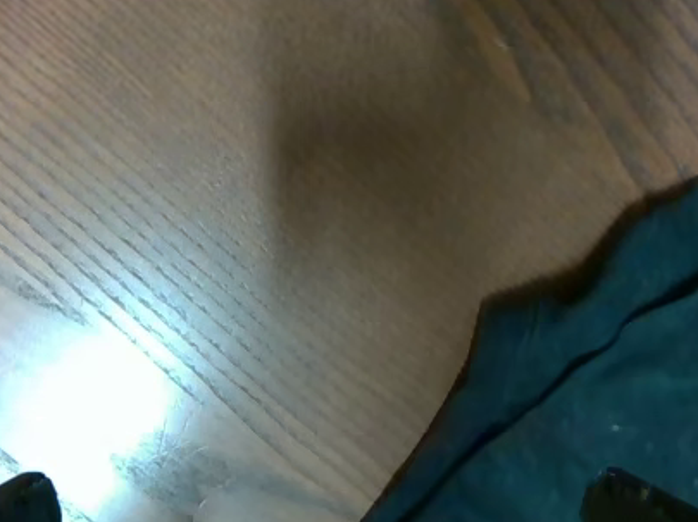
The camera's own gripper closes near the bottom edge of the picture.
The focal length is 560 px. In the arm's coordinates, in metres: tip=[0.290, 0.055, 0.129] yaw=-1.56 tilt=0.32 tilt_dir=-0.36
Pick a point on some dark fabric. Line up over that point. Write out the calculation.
Dark fabric: pixel (688, 379)
Spot straight below the gripper: (281, 329)
Offset right in the picture ~ 0.185 m
Offset up in the picture ~ -0.026 m
Picture right, in the arm's axes = (cos(yaw), sin(yaw)) = (cos(-1.56), sin(-1.56)) = (0.011, -1.000)
Picture up, in the arm's axes = (-sin(yaw), cos(yaw)) = (1.000, 0.011)
Move = offset right * picture right + offset up * picture up = 0.185 * (0.011, -1.000) + (-0.026) * (1.000, 0.011) = (-0.024, -0.185) m
Goal = tip + move = (0.290, 0.055) + (-0.024, -0.185) = (0.266, -0.130) m
Length of the move = sqrt((-0.024)**2 + (-0.185)**2) = 0.187 m
Already lined up (within 0.02 m)? 0.187 >= 0.02, so no
